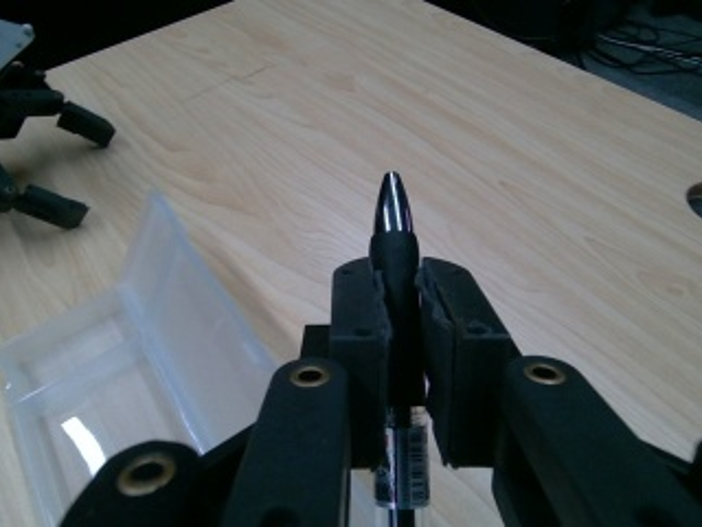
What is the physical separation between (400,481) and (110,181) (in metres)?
0.369

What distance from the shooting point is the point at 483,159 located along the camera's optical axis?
378 millimetres

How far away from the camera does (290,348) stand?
0.282 m

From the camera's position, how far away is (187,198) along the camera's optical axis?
365mm

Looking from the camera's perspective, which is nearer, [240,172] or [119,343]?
[119,343]

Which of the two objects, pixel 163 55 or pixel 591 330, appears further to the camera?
pixel 163 55

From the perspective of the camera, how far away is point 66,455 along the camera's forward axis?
0.248 metres

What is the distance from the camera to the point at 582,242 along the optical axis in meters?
0.321

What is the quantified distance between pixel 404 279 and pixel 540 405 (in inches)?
1.78

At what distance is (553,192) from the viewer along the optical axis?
352 mm

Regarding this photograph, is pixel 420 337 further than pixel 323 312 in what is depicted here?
No

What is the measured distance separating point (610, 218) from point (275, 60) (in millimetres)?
348

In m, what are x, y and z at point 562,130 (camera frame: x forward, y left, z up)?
(0.396, -0.177, 0.111)

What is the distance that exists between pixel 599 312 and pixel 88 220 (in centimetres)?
35.8

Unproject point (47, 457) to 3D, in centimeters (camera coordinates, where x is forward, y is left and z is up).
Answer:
(24.8, 15.8, -10.1)

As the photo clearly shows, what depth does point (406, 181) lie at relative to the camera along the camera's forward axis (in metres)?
0.366

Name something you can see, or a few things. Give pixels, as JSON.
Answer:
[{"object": "black pen", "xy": [391, 225]}]

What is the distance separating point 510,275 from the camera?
0.307 metres
